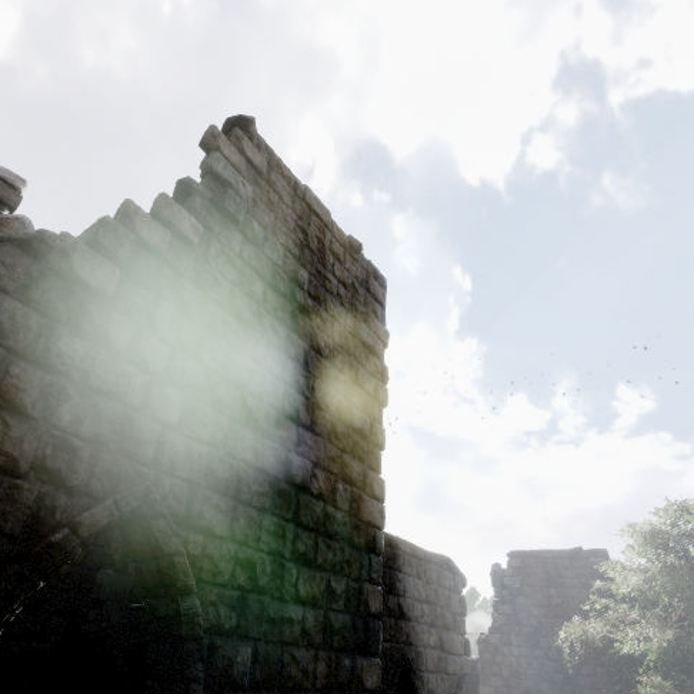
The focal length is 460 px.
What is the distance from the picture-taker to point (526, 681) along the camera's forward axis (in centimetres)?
1947

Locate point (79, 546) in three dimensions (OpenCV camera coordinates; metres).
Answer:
(-2.10, 1.56, 3.31)

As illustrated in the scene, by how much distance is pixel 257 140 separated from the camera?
7.01 meters

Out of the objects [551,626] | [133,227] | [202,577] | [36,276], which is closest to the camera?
[36,276]

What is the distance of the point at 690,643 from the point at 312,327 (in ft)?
46.3

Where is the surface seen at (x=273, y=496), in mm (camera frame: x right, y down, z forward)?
(-857, 1727, 5110)

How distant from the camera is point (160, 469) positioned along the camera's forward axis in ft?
13.1

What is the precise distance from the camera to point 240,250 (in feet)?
19.4

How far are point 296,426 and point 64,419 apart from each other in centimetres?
291

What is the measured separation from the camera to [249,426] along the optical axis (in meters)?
5.11

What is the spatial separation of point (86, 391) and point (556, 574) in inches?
923

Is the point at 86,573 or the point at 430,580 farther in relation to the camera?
the point at 430,580

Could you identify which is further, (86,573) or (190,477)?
(86,573)

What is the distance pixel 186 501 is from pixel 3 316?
218 centimetres

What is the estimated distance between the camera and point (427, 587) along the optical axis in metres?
9.78

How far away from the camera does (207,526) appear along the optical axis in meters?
4.24

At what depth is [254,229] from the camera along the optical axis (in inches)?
248

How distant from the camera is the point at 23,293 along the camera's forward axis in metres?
3.46

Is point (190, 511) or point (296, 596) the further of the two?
point (296, 596)

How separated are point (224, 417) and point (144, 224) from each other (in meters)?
2.16

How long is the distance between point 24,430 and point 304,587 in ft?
11.4

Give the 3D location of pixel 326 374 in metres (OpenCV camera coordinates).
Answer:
(-0.32, 0.42, 6.76)

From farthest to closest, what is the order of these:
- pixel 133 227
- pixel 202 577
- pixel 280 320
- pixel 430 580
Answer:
pixel 430 580 → pixel 280 320 → pixel 133 227 → pixel 202 577
